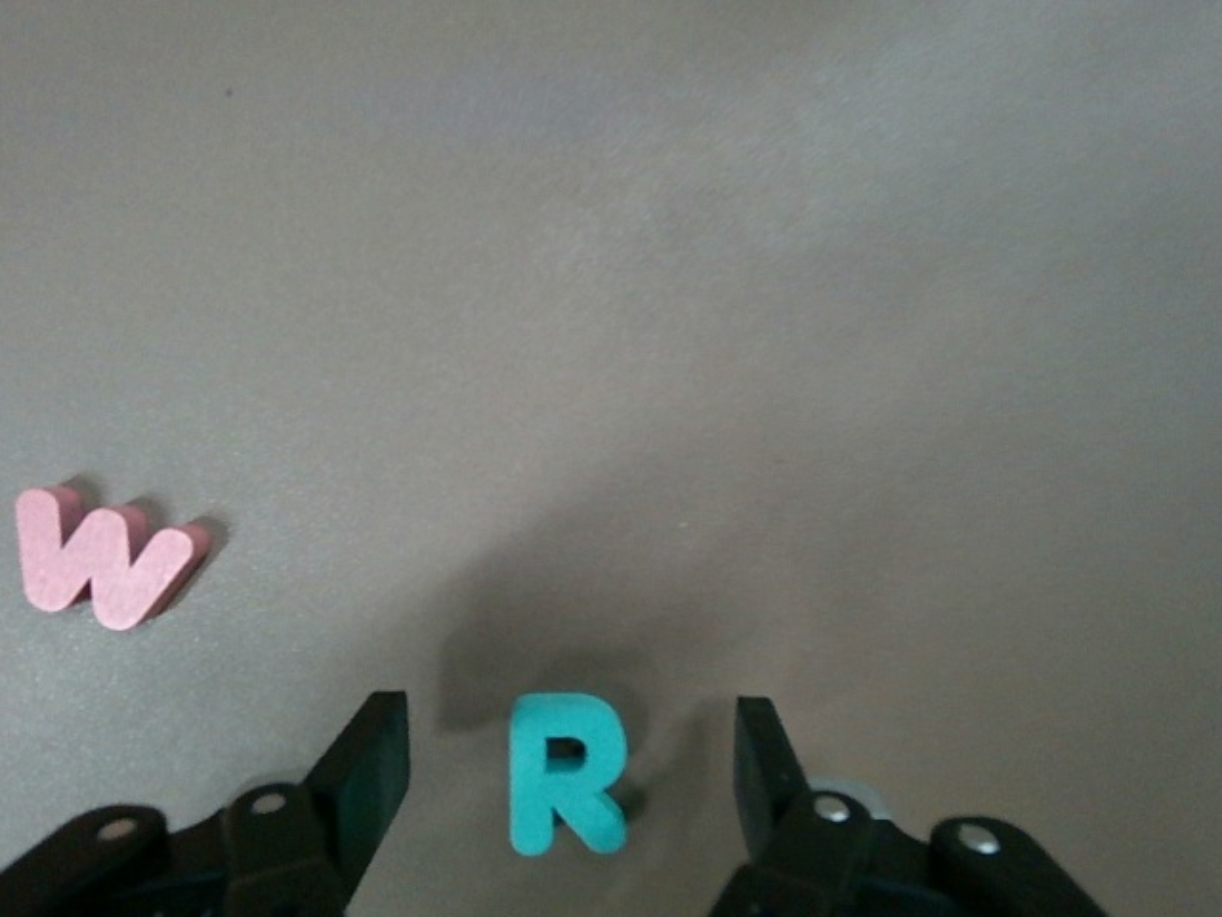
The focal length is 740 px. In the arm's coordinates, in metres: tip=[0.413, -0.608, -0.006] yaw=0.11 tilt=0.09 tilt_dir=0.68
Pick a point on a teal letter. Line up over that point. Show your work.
Teal letter: pixel (566, 788)
Where the gripper would land: (570, 746)
Error right in the image ≈ -0.002 m
Error up in the image ≈ -0.007 m
Image right, in the arm's axes = (cos(yaw), sin(yaw)) = (cos(0.11), sin(0.11)) = (0.994, 0.110)
Image up, in the arm's axes = (-sin(yaw), cos(yaw)) = (-0.110, 0.994)
Move = error right · image right + error up · image up = -0.002 · (0.994, 0.110) + (-0.007) · (-0.110, 0.994) = (-0.001, -0.007) m
Goal = tip + move = (0.413, -0.608) + (-0.001, -0.007) = (0.412, -0.615) m
Length of the move = √((-0.001)² + (-0.007)²) = 0.007 m
Already lined up (within 0.02 m)? 0.007 < 0.02, so yes
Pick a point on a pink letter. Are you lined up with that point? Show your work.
Pink letter: pixel (100, 554)
Where the gripper would land: (570, 746)
Error right in the image ≈ -0.098 m
Error up in the image ≈ 0.046 m
Image right, in the arm's axes = (cos(yaw), sin(yaw)) = (cos(0.11), sin(0.11)) = (0.994, 0.110)
Image up, in the arm's axes = (-sin(yaw), cos(yaw)) = (-0.110, 0.994)
Move = error right · image right + error up · image up = -0.098 · (0.994, 0.110) + 0.046 · (-0.110, 0.994) = (-0.102, 0.035) m
Goal = tip + move = (0.413, -0.608) + (-0.102, 0.035) = (0.311, -0.573) m
Length of the move = √((-0.102)² + 0.035²) = 0.108 m
Lined up (within 0.02 m)? 0.108 ≥ 0.02, so no
